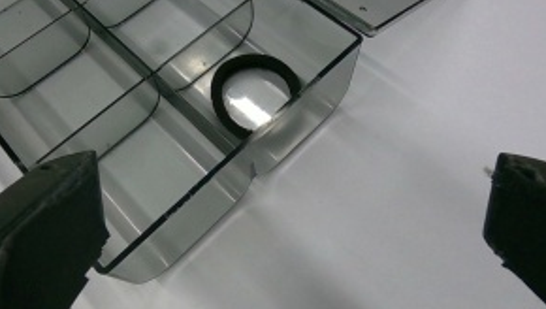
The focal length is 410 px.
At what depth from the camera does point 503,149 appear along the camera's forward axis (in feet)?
0.605

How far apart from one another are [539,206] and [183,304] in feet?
0.417

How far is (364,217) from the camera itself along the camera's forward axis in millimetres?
173

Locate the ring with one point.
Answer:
(256, 91)

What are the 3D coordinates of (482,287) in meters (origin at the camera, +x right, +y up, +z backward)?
(0.081, -0.051, -0.161)

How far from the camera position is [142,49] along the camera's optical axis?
0.688ft

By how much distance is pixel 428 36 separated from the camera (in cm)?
21.1

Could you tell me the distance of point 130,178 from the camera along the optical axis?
0.592 ft

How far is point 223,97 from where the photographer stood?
195mm

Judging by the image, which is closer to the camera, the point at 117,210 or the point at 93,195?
the point at 93,195

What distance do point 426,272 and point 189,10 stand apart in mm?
173

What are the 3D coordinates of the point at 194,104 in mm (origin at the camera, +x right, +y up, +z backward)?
(-37, 24, -193)

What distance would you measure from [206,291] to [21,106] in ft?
0.428

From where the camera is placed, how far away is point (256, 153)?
0.494 feet

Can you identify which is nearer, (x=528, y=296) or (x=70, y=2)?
(x=528, y=296)

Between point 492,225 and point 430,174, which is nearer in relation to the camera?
point 492,225

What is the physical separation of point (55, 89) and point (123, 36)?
0.044 meters

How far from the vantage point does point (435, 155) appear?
0.184m
